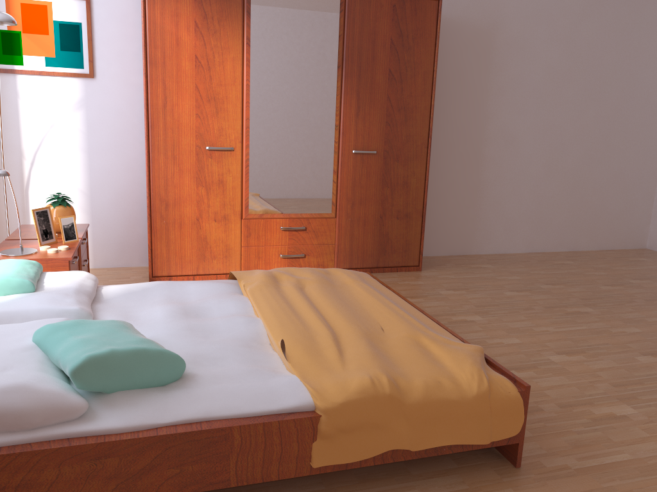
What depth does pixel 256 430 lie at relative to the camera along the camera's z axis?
1.57m

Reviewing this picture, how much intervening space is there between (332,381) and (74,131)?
3034mm

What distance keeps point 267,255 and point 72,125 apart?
62.9 inches

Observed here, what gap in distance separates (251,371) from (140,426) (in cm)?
41

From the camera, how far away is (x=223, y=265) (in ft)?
12.9

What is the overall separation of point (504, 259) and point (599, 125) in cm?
155

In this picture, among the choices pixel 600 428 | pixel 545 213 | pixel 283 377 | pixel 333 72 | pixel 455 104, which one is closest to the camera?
pixel 283 377

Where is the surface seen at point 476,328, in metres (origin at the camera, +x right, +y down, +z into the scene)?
(0.83, 0.47, 3.19)

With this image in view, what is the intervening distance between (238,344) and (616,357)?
1972mm

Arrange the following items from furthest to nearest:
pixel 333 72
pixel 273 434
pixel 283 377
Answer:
pixel 333 72 > pixel 283 377 > pixel 273 434

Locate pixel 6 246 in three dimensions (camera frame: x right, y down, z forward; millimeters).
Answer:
(-1618, 2, 2855)

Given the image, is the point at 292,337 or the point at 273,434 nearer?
the point at 273,434

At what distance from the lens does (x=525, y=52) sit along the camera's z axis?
479 cm

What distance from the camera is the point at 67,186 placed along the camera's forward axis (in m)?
3.95

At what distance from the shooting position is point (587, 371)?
2.67m

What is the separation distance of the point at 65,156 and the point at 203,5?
1406mm

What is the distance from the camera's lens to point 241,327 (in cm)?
219

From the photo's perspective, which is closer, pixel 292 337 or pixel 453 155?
pixel 292 337

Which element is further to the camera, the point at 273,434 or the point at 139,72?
the point at 139,72

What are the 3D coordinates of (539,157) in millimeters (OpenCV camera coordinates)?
(1879, -790, 5058)

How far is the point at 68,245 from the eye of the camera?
115 inches

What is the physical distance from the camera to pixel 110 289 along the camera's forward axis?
2551mm

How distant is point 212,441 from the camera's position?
1537 mm
